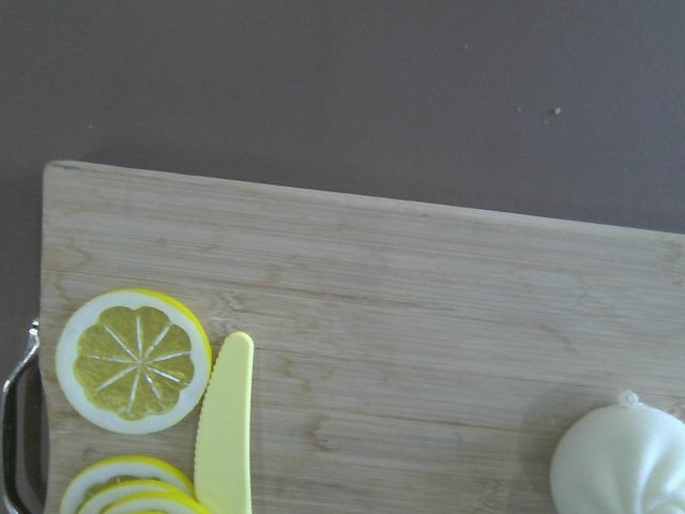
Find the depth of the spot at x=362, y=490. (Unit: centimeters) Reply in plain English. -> The camera is separated from the spot at x=362, y=490 by 21.0 centimeters.
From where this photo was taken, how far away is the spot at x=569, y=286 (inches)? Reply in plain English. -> Measured from the camera, the spot at x=569, y=286 is 7.8 inches away.
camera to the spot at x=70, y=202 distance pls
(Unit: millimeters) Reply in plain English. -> The camera sees the spot at x=70, y=202 at a depth of 185 millimeters.
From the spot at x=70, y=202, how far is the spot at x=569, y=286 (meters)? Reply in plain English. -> The spot at x=70, y=202 and the spot at x=569, y=286 sit about 0.195 meters from each other.
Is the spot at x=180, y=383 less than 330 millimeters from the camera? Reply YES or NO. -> YES
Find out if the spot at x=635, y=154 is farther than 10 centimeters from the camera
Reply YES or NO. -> YES
